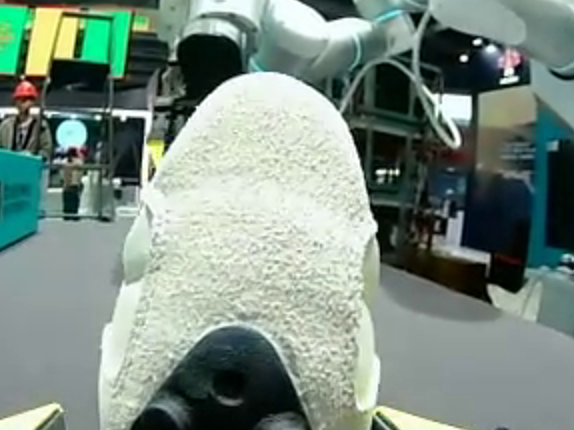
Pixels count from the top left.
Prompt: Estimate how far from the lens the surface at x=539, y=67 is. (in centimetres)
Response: 62.6 cm, roughly.

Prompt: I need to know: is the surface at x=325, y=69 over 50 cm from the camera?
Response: Yes.

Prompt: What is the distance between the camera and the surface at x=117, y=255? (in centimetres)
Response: It's roughly 54.8 cm from the lens.

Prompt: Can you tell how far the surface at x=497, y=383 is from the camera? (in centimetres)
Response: It's roughly 23.8 cm from the lens.

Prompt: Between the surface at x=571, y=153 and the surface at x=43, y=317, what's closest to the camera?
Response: Going with the surface at x=43, y=317.

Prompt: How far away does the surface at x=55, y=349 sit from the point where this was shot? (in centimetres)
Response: That's 21.8 cm.

